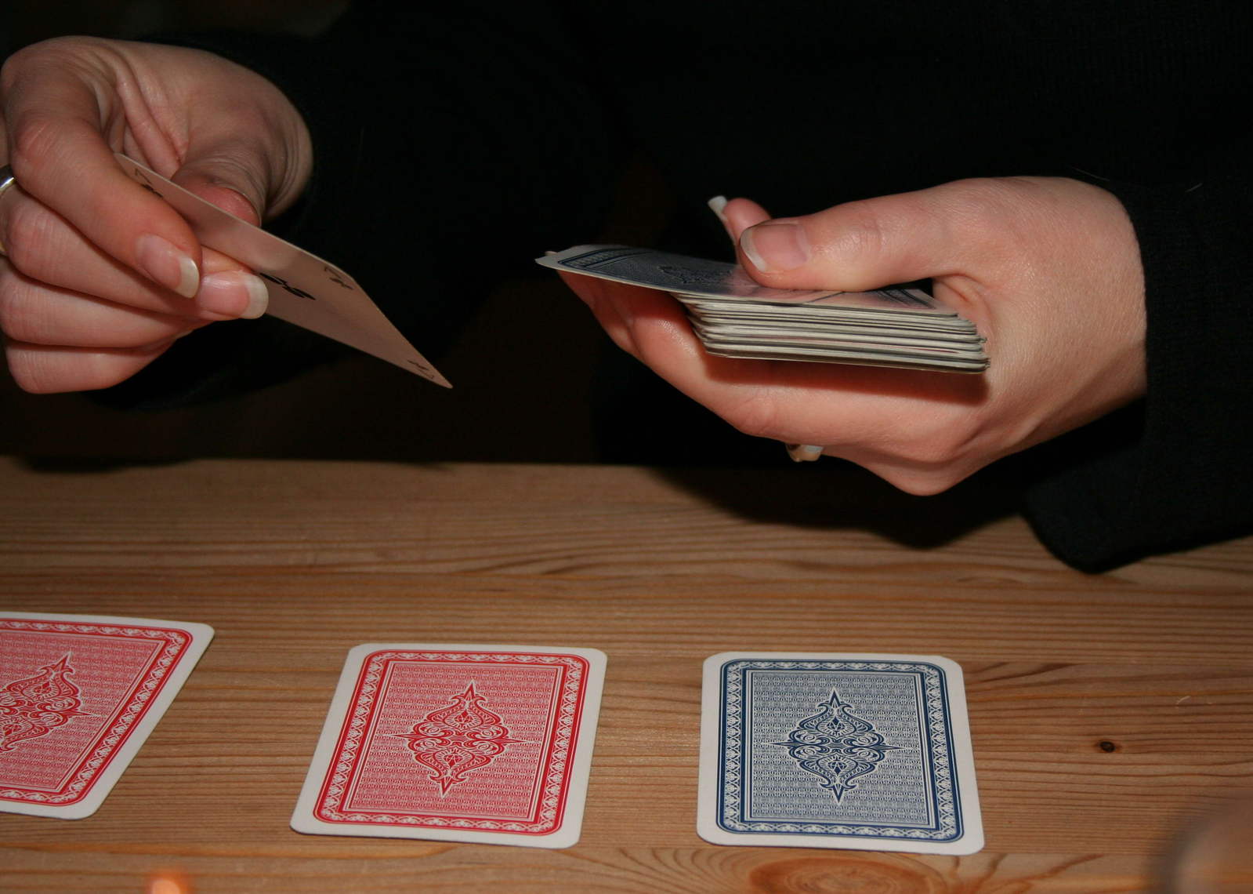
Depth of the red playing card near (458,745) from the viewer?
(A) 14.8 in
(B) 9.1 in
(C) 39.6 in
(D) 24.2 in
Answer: A
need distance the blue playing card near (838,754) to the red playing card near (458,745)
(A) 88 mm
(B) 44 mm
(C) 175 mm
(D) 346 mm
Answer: A
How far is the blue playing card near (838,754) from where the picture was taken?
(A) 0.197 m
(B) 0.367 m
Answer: B
